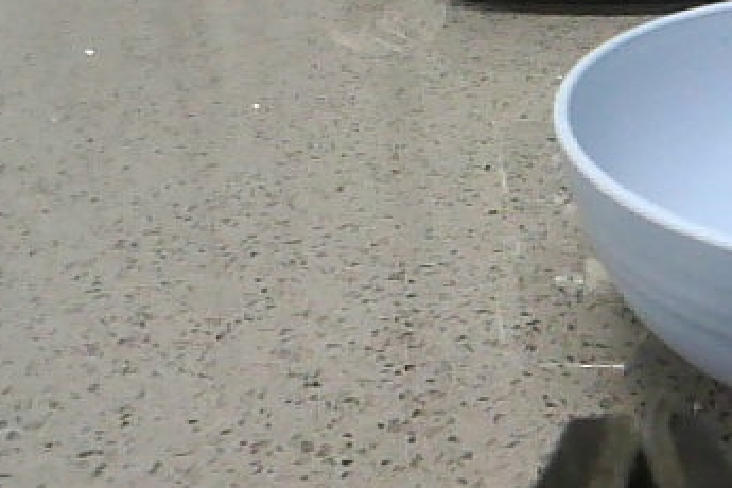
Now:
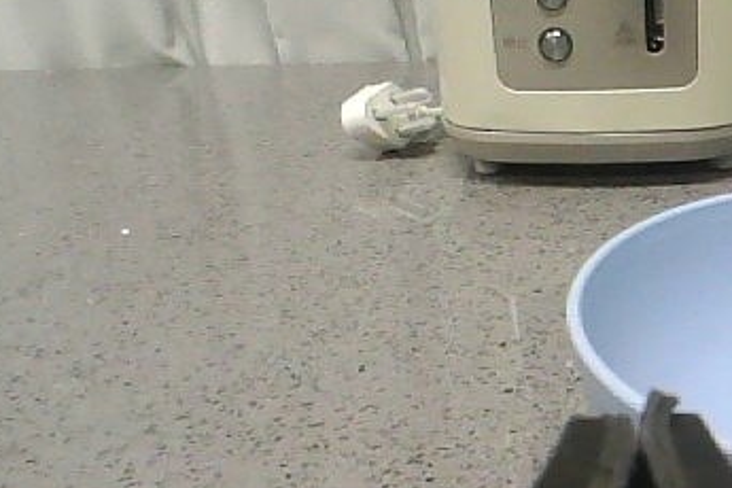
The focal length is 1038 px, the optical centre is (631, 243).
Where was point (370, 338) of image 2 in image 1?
[348, 159]
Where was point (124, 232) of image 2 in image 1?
[88, 52]
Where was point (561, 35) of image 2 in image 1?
out of view
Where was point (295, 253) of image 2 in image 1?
[269, 75]
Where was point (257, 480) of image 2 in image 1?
[232, 293]
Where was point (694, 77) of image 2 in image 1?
out of view
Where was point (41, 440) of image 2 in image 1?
[5, 252]
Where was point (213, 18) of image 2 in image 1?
out of view
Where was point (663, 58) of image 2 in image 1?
out of view
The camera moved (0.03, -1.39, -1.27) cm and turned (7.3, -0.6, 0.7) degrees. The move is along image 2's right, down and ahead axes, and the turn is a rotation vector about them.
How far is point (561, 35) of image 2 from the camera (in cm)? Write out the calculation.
In image 1: out of view, so can't triangulate
Depth by eye ≈ 42.0 cm
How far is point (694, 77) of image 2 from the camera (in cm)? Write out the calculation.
In image 1: out of view, so can't triangulate
Depth by eye ≈ 42.7 cm
